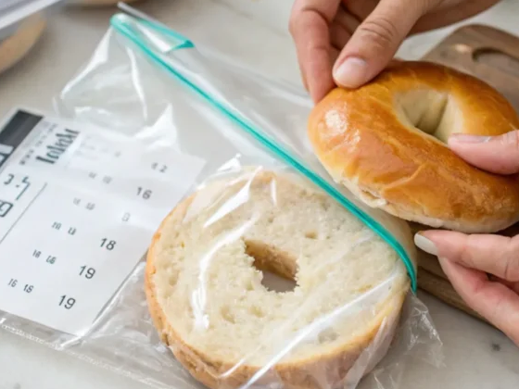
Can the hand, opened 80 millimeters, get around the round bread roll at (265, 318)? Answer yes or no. No.
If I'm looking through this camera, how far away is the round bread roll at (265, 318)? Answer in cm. 44.0 centimeters.
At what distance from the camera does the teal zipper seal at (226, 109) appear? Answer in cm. Somewhere near 51.0 centimeters.
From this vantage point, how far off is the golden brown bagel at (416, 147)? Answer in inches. 17.5 inches from the camera.
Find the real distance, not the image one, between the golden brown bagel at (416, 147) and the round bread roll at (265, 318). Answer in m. roughly 0.084 meters
